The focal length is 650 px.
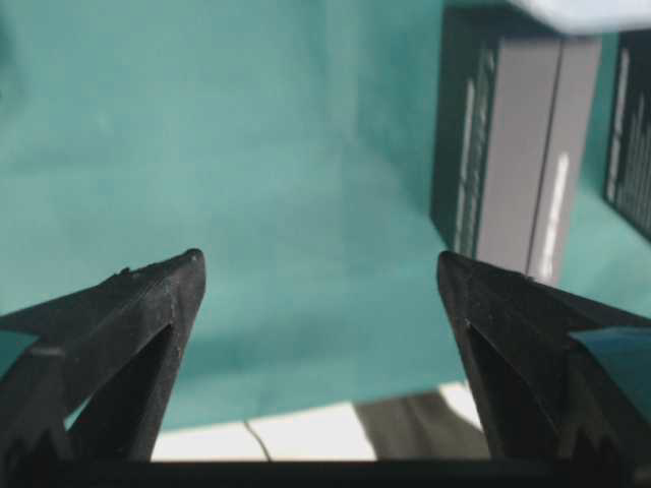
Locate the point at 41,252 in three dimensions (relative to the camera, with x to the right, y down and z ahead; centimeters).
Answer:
(-17.6, 0.9, 41.4)

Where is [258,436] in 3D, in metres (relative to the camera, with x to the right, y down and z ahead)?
(-0.046, 0.163, 0.532)

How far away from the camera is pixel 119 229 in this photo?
0.415 metres

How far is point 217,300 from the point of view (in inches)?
17.93

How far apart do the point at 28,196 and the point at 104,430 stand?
30.5 centimetres

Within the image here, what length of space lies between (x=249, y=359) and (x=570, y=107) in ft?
0.945

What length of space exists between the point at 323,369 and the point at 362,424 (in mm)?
73

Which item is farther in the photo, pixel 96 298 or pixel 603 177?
pixel 603 177

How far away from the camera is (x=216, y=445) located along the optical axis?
53.0 cm

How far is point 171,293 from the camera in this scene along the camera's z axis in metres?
0.140

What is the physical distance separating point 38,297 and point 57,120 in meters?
0.127

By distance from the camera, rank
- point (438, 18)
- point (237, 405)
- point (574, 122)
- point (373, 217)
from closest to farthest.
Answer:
point (574, 122), point (438, 18), point (373, 217), point (237, 405)

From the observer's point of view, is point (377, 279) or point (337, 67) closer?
point (337, 67)

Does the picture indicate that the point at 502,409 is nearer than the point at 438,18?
Yes

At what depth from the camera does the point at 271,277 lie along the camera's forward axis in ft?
1.484

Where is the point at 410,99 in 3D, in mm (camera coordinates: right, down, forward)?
(59, -87, 403)

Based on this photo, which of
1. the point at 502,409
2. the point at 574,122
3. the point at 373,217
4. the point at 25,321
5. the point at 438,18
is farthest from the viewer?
the point at 373,217

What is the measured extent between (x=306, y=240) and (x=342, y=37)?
0.137 metres

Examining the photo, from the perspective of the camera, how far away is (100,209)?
0.406 metres

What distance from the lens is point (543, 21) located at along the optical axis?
0.326m

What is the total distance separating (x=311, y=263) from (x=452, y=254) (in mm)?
301

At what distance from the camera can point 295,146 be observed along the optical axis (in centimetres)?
40.6

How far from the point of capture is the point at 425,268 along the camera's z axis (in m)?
0.471
